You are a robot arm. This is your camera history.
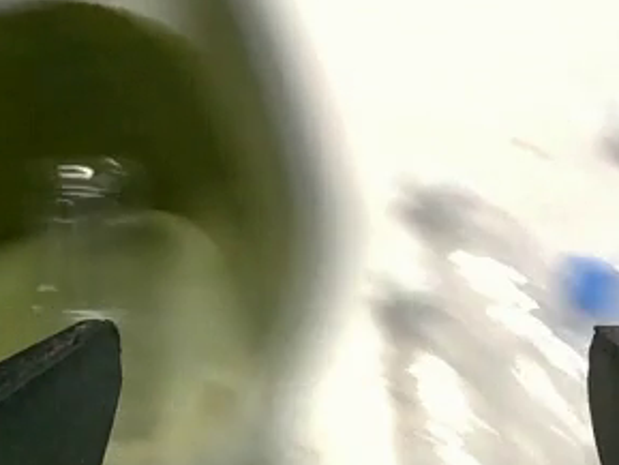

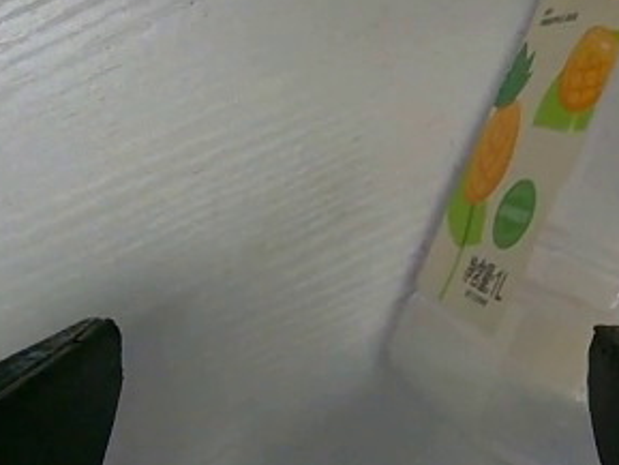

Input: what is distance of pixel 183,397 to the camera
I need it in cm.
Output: ~22.9 cm
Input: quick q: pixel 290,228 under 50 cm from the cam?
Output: yes
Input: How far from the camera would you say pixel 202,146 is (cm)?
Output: ~22.0 cm
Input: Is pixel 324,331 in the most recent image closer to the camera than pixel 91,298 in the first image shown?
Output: yes
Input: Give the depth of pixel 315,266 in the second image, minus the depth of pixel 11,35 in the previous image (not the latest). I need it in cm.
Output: -14.8 cm
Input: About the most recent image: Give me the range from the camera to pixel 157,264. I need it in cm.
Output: ~22.2 cm
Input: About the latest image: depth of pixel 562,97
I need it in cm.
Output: ~18.9 cm
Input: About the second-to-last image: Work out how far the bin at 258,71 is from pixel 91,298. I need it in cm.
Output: ~28.4 cm
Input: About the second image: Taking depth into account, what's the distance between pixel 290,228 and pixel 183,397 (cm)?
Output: ~5.4 cm
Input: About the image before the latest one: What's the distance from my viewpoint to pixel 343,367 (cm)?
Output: ~51.0 cm
